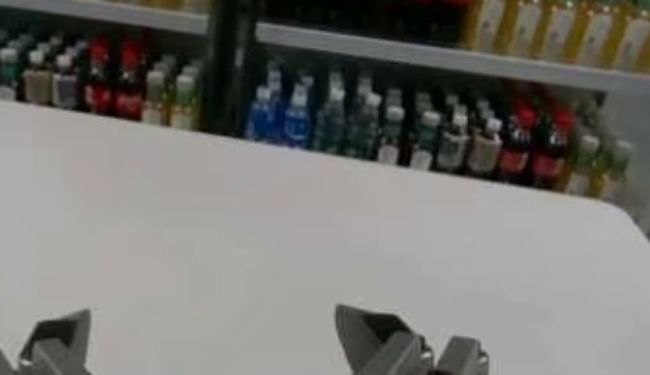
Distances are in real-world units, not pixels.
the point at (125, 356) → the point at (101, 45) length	1.254 metres
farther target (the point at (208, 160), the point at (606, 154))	The point at (606, 154)
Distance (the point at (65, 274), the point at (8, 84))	1.222 metres
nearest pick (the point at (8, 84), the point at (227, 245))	The point at (227, 245)
